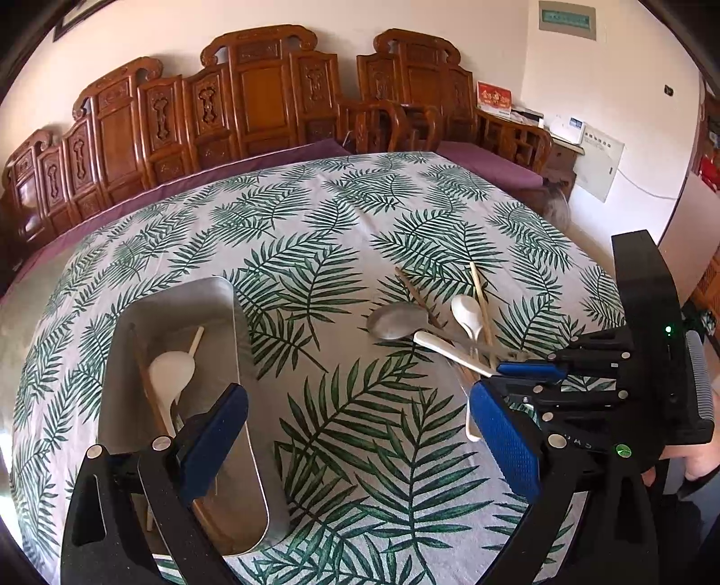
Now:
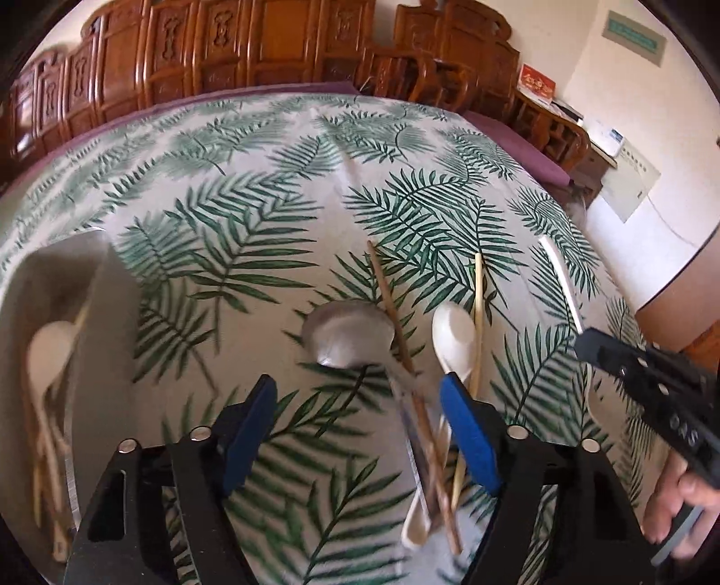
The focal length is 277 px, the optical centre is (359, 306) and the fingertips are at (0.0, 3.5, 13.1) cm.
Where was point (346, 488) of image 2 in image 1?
[422, 410]
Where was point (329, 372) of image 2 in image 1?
[394, 345]
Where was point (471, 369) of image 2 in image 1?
[482, 327]
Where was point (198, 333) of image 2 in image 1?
[301, 339]
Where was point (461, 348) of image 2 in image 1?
[474, 316]
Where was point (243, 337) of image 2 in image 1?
[333, 336]
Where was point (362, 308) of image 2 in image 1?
[403, 306]
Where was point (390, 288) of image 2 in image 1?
[418, 292]
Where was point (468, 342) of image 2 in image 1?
[477, 313]
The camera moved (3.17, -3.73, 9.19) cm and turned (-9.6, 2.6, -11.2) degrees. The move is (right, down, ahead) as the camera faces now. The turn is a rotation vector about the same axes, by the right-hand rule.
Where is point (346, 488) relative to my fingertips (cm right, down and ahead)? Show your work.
In image 1: (422, 410)
Lens distortion: too large to triangulate
Depth ≈ 11.3 cm
Right of the camera ≈ -0.6 cm
Down from the camera ≈ 8.8 cm
From the fingertips = (right, down, depth) - fingertips = (-0.6, 8.8, 11.3) - (0.0, 3.5, 13.1) = (-0.6, 5.3, -1.8) cm
If I closed now, would that point be between the fingertips? no
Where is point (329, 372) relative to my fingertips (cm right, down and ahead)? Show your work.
In image 1: (394, 345)
Lens distortion: small
With the camera's turn undone = (394, 345) rotated by (9.6, -2.6, 11.2) degrees = (377, 303)
Shift in y = 303 - 372 = -69 px
Pixels from centre = 303 - 306 = -3 px
Depth = (focal length * move down - pixels from centre * move ahead) / shift = (277 * (-3.73) - (-3) * 9.19) / (-69) = (-1033.21 - (-27.57)) / (-69) = -1005.64 / (-69) = 14.6 cm
Right of the camera = (x - centre x) * depth / focal length = (329 - 359) * 14.6 / 277 = -1.6 cm
Down from the camera = (y - centre y) * depth / focal length = (372 - 306) * 14.6 / 277 = 3.5 cm
From the fingertips = (right, down, depth) - fingertips = (-1.6, 3.5, 14.6) - (0.0, 3.5, 13.1) = (-1.6, 0.0, 1.5) cm
If I closed now, would that point be between the fingertips? maybe
